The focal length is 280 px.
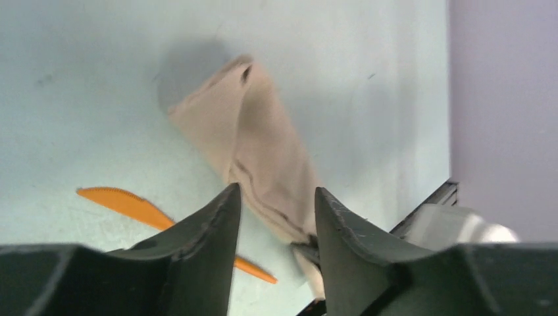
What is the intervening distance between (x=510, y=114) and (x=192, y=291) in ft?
2.556

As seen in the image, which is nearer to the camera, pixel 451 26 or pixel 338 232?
pixel 338 232

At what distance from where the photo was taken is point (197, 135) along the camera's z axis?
0.218 metres

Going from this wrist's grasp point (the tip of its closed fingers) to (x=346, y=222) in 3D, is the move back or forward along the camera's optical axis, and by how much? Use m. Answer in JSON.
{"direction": "back", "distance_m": 0.054}

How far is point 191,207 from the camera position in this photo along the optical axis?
0.724 ft

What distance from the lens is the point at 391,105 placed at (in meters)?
0.454

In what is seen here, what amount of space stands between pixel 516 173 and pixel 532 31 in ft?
0.985

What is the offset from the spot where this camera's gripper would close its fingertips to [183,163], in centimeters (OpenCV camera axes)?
(-7.2, -1.4, 6.5)

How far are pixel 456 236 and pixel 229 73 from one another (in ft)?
0.596

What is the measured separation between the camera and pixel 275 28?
0.897 ft

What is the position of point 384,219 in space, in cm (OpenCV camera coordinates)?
(16.8, 9.7, 45.6)

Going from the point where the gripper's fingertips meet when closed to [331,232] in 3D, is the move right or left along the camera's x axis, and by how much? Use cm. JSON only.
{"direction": "right", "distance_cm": 2.0}

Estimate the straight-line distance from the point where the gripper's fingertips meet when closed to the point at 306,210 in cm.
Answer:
15.2

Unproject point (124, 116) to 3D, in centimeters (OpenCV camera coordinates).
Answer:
(-10.3, -2.8, 18.4)

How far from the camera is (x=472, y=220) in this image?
12.0 cm

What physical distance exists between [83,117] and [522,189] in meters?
0.825

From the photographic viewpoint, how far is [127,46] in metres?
0.184

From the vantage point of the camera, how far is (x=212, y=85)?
8.46 inches

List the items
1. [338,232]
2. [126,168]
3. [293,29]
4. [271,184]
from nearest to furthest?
[338,232] → [126,168] → [271,184] → [293,29]

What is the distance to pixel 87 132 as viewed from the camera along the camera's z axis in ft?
0.560

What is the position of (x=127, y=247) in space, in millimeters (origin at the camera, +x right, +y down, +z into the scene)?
(-103, 60, 189)

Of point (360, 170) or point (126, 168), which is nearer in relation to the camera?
point (126, 168)

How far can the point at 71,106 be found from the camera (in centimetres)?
16.5

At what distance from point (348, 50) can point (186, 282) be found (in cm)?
35.9

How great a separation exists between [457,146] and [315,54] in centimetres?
57.3

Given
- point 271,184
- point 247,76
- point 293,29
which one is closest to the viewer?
point 247,76

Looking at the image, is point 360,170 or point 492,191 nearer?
point 360,170
